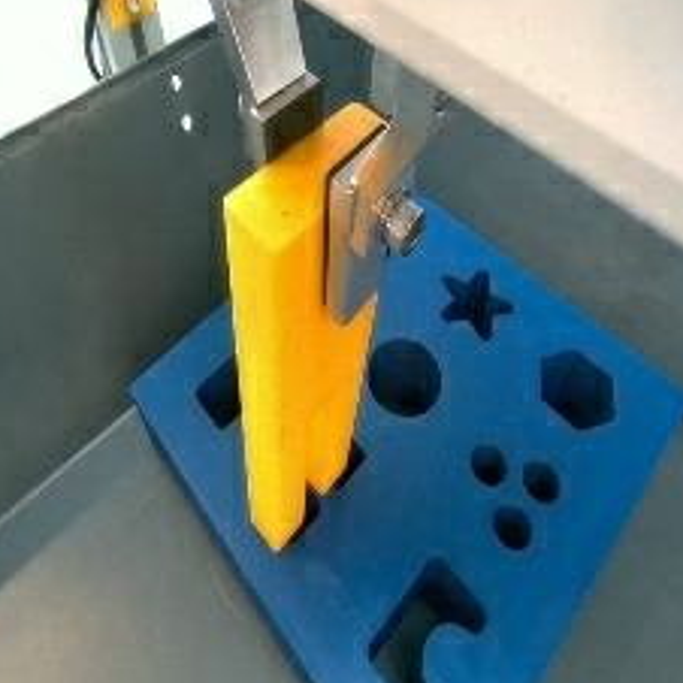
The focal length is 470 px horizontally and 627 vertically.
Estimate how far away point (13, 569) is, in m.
0.284
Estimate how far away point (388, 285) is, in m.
0.310
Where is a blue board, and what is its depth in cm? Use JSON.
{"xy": [506, 445], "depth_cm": 25.2}
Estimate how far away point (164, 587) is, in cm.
27.5
